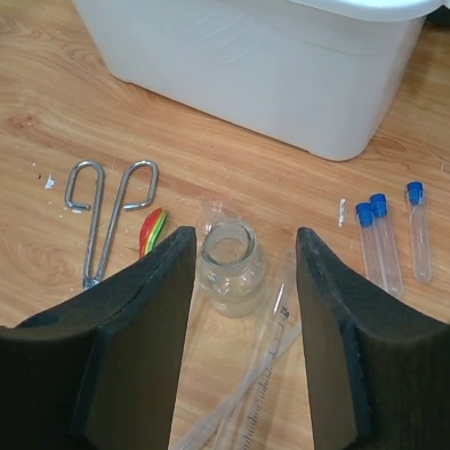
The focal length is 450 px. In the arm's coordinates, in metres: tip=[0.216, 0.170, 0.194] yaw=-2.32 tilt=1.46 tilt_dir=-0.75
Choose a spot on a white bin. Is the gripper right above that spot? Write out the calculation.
White bin: at (275, 21)
Spot straight below the gripper: (261, 362)
Gap right in the image ≈ 0.013 m
Gap up in the image ≈ 0.171 m
Image right, in the arm's axes = (cos(yaw), sin(yaw)) = (cos(-2.32), sin(-2.32)) = (-0.681, -0.732)
Image up, in the arm's axes = (-sin(yaw), cos(yaw)) = (0.732, -0.681)
Move = gap right * image right + gap up * image up = 0.013 * (-0.681, -0.732) + 0.171 * (0.732, -0.681) = (0.116, -0.126) m
Target = tip + move = (0.216, 0.170) + (0.116, -0.126) = (0.332, 0.044) m
Distance to move = sqrt(0.116^2 + (-0.126)^2) = 0.171 m
Lined up (within 0.02 m)? 0.171 >= 0.02, so no
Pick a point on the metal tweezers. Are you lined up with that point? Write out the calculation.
Metal tweezers: at (96, 215)
Spot straight below the gripper: (261, 362)
Gap right in the image ≈ -0.136 m
Gap up in the image ≈ 0.114 m
Image right, in the arm's axes = (cos(yaw), sin(yaw)) = (cos(-2.32), sin(-2.32)) = (-0.681, -0.732)
Image up, in the arm's axes = (-sin(yaw), cos(yaw)) = (0.732, -0.681)
Move = gap right * image right + gap up * image up = -0.136 * (-0.681, -0.732) + 0.114 * (0.732, -0.681) = (0.176, 0.022) m
Target = tip + move = (0.216, 0.170) + (0.176, 0.022) = (0.392, 0.192) m
Distance to move = sqrt(0.176^2 + 0.022^2) = 0.177 m
Lined up (within 0.02 m)? 0.177 >= 0.02, so no
